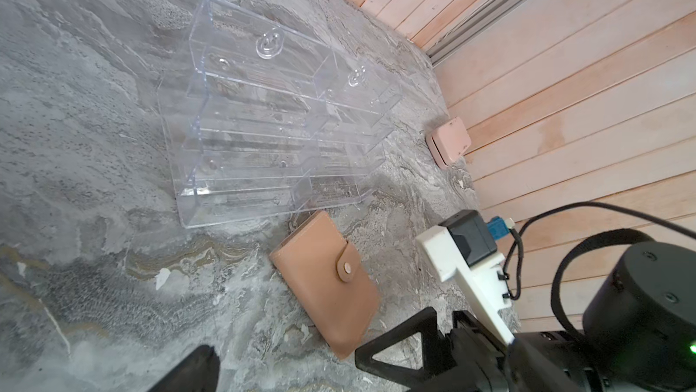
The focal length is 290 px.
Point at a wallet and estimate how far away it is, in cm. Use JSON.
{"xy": [317, 260], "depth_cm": 26.0}
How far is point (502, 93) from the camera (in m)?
0.686
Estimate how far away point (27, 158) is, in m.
0.161
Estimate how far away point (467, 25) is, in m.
0.704
